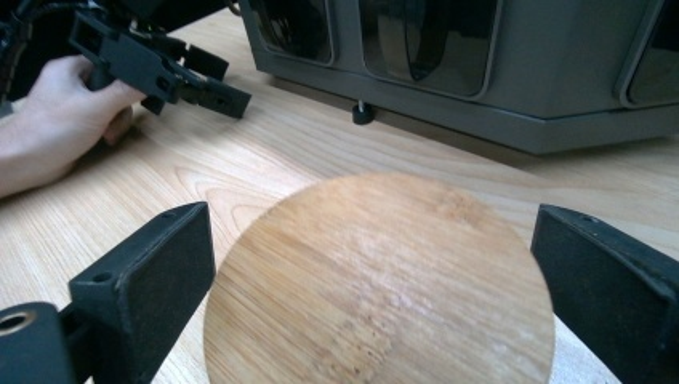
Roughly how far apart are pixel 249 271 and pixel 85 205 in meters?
0.231

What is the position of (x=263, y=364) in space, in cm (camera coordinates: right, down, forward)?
(-1.5, 3.4, 6.8)

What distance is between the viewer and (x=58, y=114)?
245 mm

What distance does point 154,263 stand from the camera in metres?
0.068

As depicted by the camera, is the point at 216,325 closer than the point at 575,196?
Yes

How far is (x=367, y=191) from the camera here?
0.094 meters

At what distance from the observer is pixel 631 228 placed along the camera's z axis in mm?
169

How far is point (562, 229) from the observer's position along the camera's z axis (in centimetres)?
8.1

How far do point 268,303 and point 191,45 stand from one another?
0.334m

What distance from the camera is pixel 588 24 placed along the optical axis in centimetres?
14.2

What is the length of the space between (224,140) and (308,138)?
0.071m

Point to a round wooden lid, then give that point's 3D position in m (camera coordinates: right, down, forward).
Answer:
(381, 284), at (0.009, 0.020, 0.075)

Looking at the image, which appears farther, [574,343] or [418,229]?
[574,343]

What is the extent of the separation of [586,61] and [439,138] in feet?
0.322

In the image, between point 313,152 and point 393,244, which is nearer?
point 393,244

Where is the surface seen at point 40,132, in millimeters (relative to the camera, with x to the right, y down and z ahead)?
(-209, -42, 242)

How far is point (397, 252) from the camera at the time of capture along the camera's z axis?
7.9 centimetres

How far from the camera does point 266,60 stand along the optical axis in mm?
306
